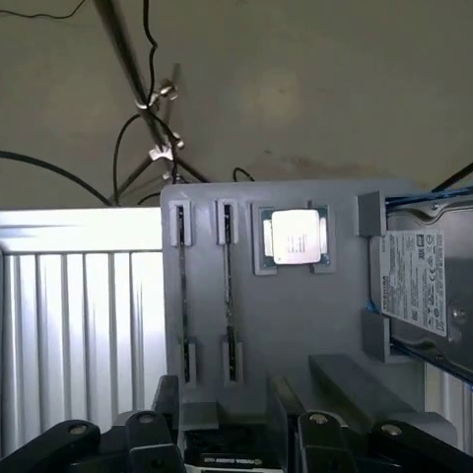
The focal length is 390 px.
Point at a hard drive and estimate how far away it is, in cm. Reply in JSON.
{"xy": [439, 263], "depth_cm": 22.3}
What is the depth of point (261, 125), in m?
1.180
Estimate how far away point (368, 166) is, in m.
1.183
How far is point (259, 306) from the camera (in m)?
0.316
